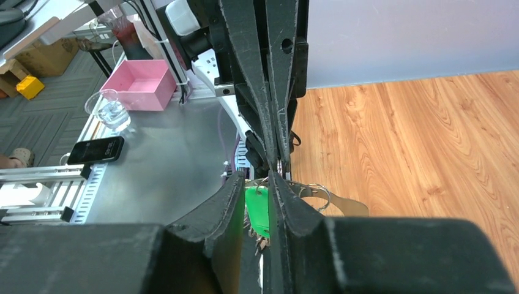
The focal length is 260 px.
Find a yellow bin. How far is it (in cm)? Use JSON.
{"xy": [29, 87], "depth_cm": 225.2}
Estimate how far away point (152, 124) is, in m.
0.736
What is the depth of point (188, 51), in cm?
50.5
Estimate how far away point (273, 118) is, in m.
0.173
